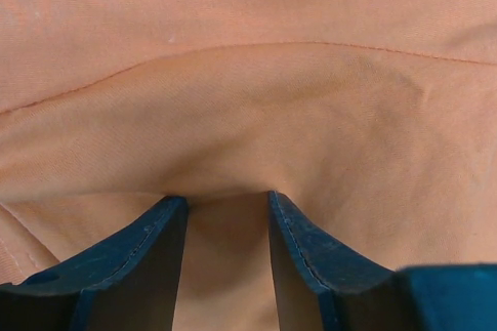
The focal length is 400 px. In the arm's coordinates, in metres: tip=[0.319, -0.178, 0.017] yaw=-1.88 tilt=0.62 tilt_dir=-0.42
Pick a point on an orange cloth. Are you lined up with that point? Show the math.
Orange cloth: at (118, 56)
Where the gripper would land, going straight down: (227, 198)
Error right in the picture ≈ -0.033 m
Error up in the picture ≈ 0.051 m
Picture right, in the arm's axes = (cos(yaw), sin(yaw)) = (cos(-1.88), sin(-1.88)) = (-0.304, -0.953)
Picture up, in the arm's axes = (-sin(yaw), cos(yaw)) = (0.953, -0.304)
Move = error right · picture right + error up · picture up = -0.033 · (-0.304, -0.953) + 0.051 · (0.953, -0.304) = (0.059, 0.016) m
Target = tip + move = (0.319, -0.178) + (0.059, 0.016) = (0.378, -0.162) m
Length of the move = √(0.059² + 0.016²) = 0.061 m
Lined up (within 0.02 m)? 0.061 ≥ 0.02, so no
